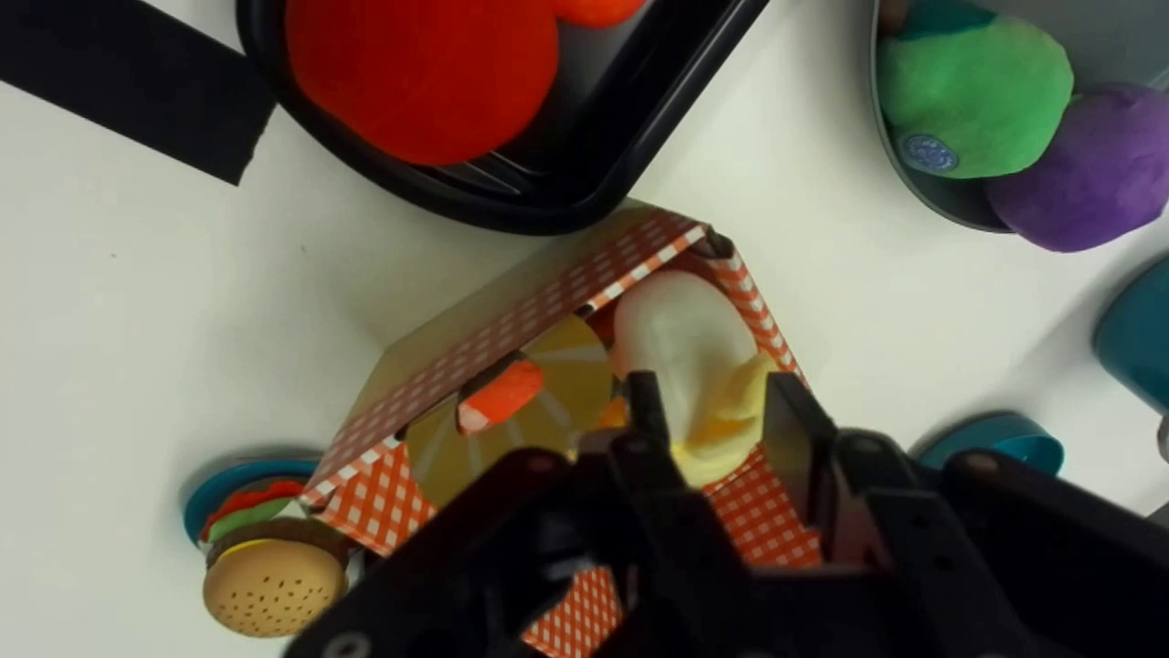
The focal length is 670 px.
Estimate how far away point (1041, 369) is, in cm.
46.1
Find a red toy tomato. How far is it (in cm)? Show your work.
Position in the image: (427, 71)
Edges: (298, 82), (552, 82)
Size in pixels = 552 - 298 = 254 px
True size ~ 7.5 cm
Distance from the camera = focal length * true size / size in pixels = 670 * 7.5 / 254 = 19.8 cm
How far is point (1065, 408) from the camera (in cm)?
49.7
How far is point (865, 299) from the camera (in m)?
0.382
